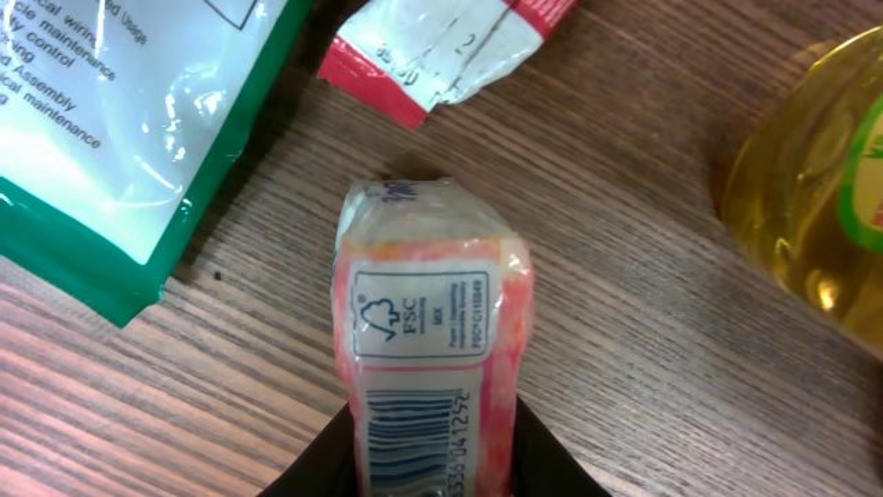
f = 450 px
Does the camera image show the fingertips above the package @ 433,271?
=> no
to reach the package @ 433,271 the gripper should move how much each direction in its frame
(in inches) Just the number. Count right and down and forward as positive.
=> (0, -2, -1)
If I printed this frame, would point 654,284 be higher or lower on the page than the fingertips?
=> higher
